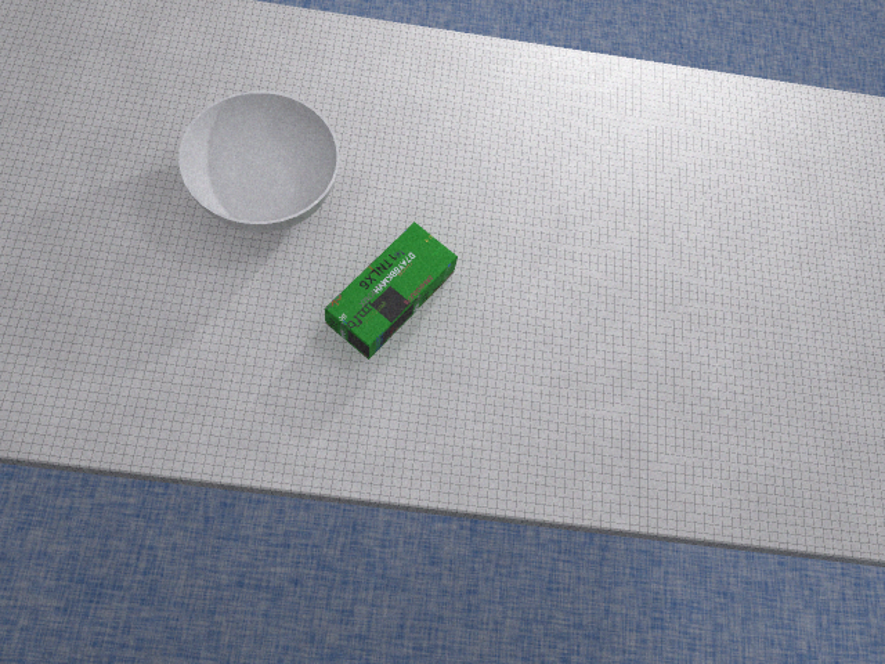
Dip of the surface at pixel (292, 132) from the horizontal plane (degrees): 56
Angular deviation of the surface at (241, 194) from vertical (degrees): 87
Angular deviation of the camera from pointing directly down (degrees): 23
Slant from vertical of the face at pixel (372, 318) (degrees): 90
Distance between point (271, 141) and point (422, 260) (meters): 0.229
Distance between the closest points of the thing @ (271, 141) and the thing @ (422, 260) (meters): 0.079
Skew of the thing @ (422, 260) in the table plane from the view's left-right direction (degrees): 50
